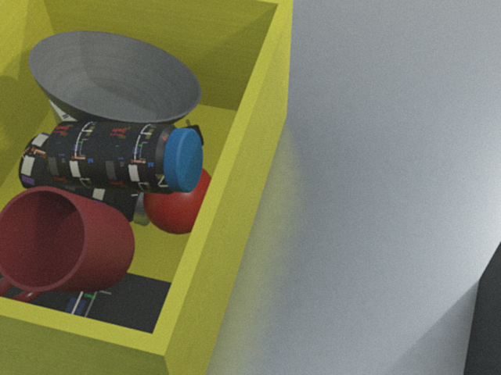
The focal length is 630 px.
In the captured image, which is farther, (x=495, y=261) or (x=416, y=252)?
(x=416, y=252)

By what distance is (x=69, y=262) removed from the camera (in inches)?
20.63

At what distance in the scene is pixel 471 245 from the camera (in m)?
0.662

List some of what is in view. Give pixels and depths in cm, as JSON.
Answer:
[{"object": "jar", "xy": [124, 156], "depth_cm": 53.3}]

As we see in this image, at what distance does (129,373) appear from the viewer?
0.457 metres

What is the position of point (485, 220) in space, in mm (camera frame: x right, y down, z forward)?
(255, 36, 682)

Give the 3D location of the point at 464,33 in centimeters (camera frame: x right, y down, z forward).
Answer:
(29.9, -21.6, 87.8)

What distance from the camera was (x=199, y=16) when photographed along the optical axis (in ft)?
2.239

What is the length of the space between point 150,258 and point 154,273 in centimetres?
1.9

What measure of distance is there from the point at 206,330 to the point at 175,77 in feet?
0.966

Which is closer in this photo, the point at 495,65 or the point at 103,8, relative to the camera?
the point at 103,8

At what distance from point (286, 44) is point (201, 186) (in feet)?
0.628

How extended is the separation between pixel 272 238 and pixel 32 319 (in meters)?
0.298

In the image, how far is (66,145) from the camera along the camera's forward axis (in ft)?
1.809

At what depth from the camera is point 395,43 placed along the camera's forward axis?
0.865m

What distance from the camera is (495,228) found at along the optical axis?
2.216 feet

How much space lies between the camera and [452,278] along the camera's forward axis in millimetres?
638

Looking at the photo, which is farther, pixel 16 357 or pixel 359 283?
pixel 359 283
